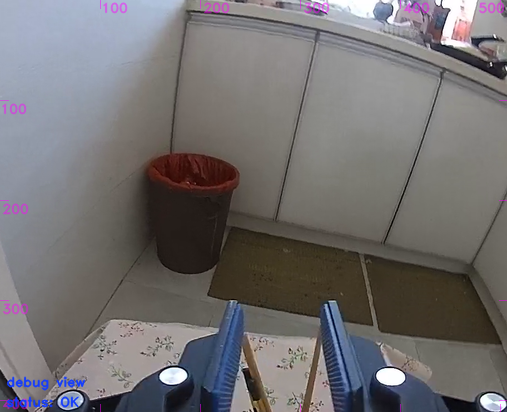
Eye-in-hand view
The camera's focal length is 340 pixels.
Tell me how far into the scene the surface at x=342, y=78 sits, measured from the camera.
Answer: The depth is 0.945 meters.
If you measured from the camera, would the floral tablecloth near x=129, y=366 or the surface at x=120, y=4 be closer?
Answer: The nearer one is the floral tablecloth near x=129, y=366.
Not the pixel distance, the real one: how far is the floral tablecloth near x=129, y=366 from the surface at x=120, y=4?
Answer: Best guess: 0.659 meters.
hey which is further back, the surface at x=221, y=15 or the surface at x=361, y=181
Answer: The surface at x=361, y=181 is further away.
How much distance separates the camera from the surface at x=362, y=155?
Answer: Depth: 1.041 meters.
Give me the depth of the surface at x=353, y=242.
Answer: It's roughly 1.212 meters from the lens.
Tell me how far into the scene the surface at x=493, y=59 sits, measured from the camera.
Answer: About 0.907 meters.
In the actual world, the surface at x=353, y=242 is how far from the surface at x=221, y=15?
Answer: About 0.897 meters apart.
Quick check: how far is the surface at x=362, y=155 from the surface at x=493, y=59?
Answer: It comes to 0.618 meters.
